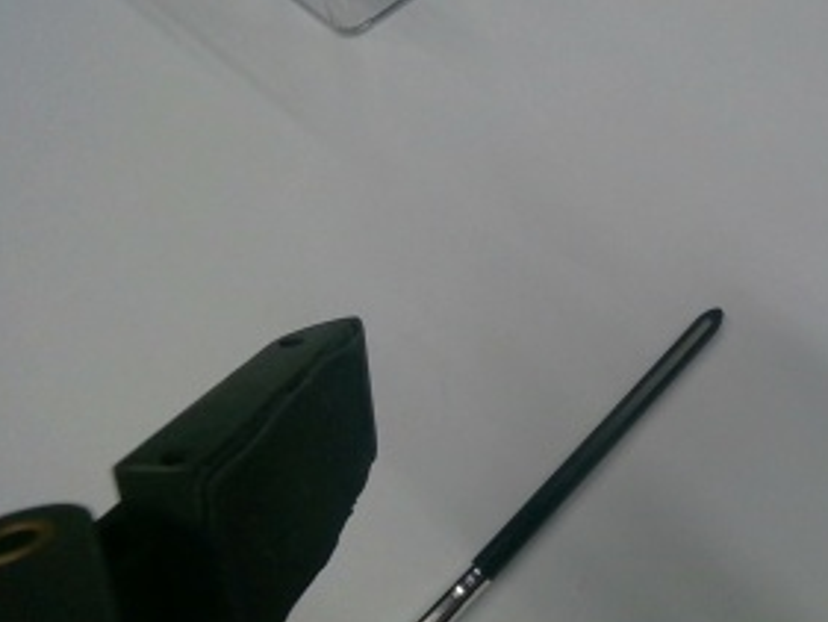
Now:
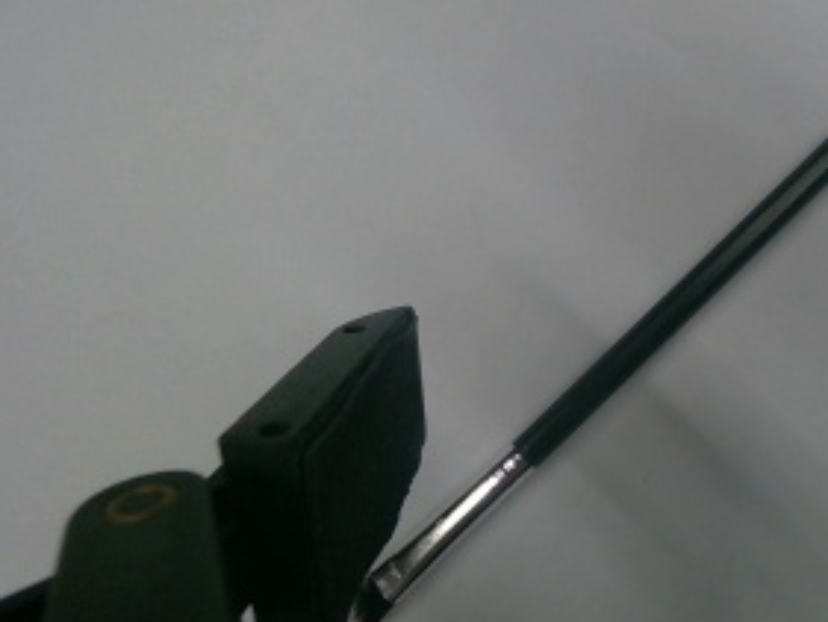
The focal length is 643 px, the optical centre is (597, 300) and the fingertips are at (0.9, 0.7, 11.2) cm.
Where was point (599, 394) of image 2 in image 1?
[540, 515]
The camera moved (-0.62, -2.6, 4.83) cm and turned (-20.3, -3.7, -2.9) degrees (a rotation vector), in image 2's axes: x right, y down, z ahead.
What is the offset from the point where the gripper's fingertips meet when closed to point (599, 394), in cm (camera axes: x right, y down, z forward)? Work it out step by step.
In image 1: (540, 515)
Lens distortion: small
Without the rotation = (540, 515) rotated by (20.3, 3.7, 2.9) degrees = (579, 277)
Parallax in y = 277 − 394 = -117 px
Pixels from centre = 277 − 300 = -23 px
Depth = (focal length × move down − pixels from centre × move ahead) ÷ parallax = (643 × (-2.6) − (-23) × 4.83) ÷ (-117) = (-1671.8 − (-111.09)) ÷ (-117) = -1560.71 ÷ (-117) = 13.3 cm
Right of the camera = (x − centre x) × depth ÷ focal length = (599 − 597) × 13.3 ÷ 643 = 0.0 cm
Down from the camera = (y − centre y) × depth ÷ focal length = (394 − 300) × 13.3 ÷ 643 = 1.9 cm
From the fingertips = (right, down, depth) − fingertips = (0.0, 1.9, 13.3) − (0.9, 0.7, 11.2) = (-0.9, 1.2, 2.1) cm
Between the fingers? no
